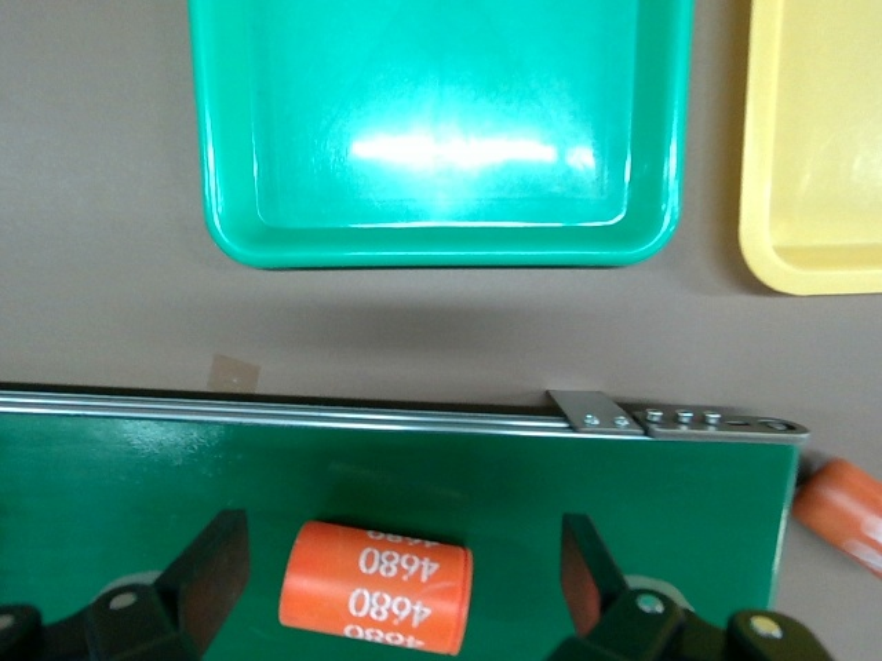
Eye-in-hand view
<question>Imagine someone sliding the green tray at (378, 131) over to the yellow tray at (813, 130). Right or left, in the image?</question>
<answer>Right</answer>
<question>Quick one: down or up in the image to get the gripper lined up with the green tray at (378, 131)?</question>
<answer>Up</answer>
